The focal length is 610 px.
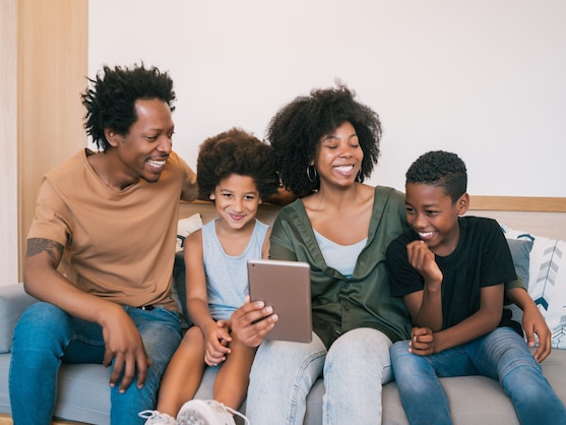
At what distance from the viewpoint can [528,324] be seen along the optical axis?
1.63 meters

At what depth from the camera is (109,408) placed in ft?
5.28

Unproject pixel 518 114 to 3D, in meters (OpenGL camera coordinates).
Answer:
(0.89, 0.37, -2.32)

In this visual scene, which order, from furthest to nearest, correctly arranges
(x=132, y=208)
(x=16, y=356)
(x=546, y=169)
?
1. (x=546, y=169)
2. (x=132, y=208)
3. (x=16, y=356)

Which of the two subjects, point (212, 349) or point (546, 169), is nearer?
point (212, 349)

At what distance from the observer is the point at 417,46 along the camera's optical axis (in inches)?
94.0

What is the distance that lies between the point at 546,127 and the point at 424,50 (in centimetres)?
54

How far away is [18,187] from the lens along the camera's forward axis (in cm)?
243

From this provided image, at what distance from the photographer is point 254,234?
1.97 metres

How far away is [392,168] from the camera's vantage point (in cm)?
242

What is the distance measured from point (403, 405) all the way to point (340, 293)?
443 millimetres

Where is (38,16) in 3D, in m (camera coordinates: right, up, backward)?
(-1.03, 0.82, -2.58)

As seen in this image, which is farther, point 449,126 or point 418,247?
point 449,126

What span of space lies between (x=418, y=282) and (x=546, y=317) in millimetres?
550

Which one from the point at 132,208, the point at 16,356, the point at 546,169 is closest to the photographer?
the point at 16,356

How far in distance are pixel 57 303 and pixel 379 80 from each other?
148cm

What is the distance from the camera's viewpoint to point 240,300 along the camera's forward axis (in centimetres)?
191

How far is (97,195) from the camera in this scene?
181cm

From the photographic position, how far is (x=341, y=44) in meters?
2.44

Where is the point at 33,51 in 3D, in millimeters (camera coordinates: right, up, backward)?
(-1040, 670, -2545)

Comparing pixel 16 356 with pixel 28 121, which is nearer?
pixel 16 356

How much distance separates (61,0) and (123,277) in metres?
1.50

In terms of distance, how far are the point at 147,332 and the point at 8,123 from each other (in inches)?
46.9
